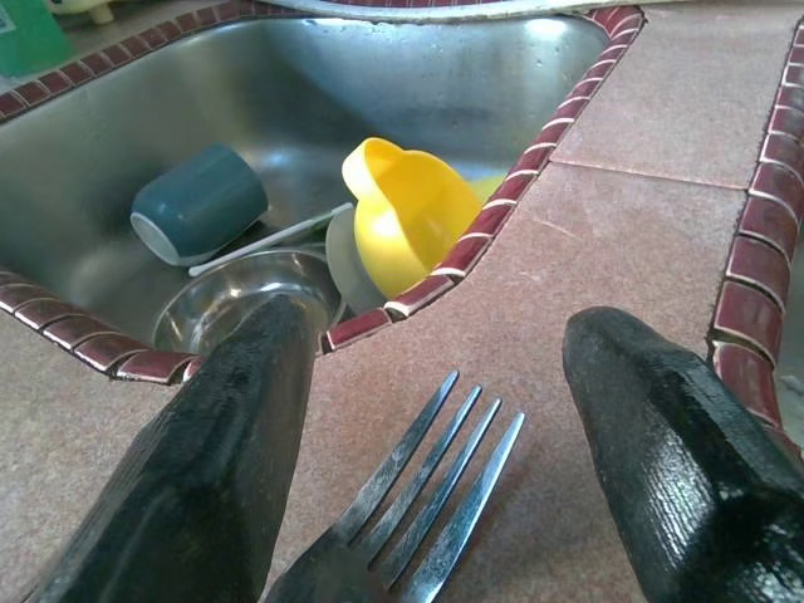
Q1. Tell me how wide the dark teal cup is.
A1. 77 millimetres

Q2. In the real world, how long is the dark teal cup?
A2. 109 millimetres

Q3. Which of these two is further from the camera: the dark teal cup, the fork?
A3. The dark teal cup

